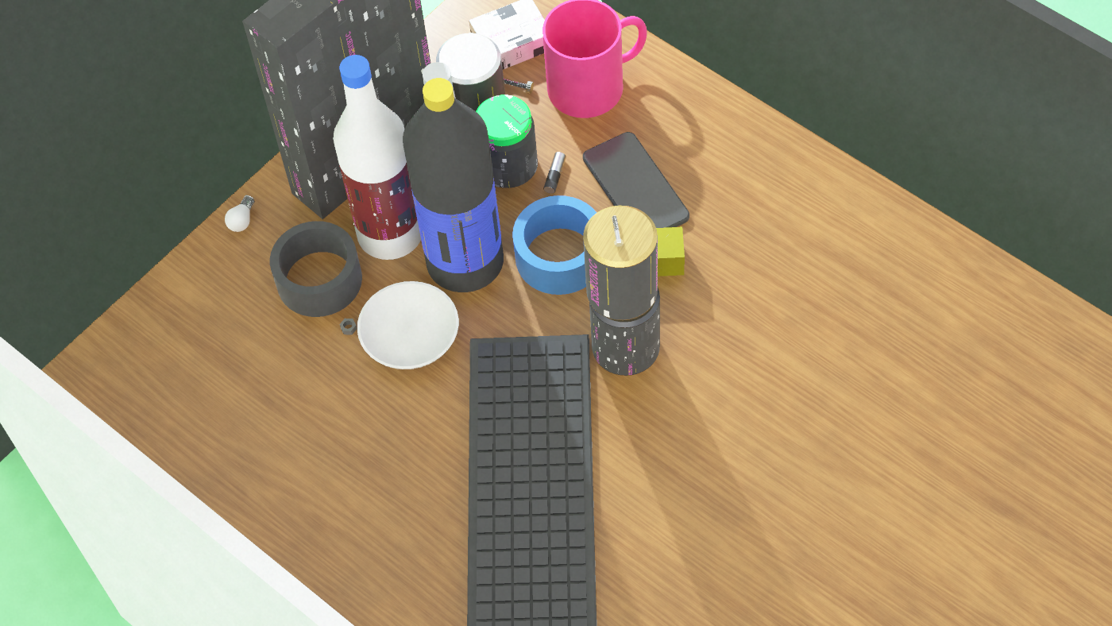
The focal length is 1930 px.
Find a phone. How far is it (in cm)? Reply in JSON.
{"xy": [635, 180], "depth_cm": 221.5}
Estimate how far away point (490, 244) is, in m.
2.104
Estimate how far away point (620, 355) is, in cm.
205.2
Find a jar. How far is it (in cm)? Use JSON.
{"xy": [510, 140], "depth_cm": 214.8}
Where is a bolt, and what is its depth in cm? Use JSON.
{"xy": [527, 86], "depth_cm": 228.7}
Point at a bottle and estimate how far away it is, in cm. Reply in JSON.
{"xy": [453, 191], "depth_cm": 198.9}
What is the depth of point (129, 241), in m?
2.707
